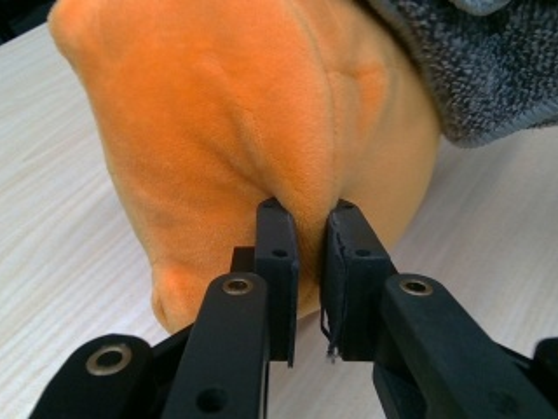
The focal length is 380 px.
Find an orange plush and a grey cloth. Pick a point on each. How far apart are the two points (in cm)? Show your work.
Orange plush: at (260, 100), depth ≈ 10.2 cm
Grey cloth: at (532, 65), depth ≈ 11.3 cm
Offset in the image plane ≈ 8.2 cm
Depth offset = 11.3 - 10.2 = 1.1 cm
Straight-line distance = sqrt(offset in the image plane^2 + depth offset^2) = sqrt(8.2^2 + 1.1^2) = 8.3 cm
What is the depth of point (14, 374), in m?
0.17
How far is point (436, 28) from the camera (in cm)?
11.2
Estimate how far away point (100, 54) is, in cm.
11.3
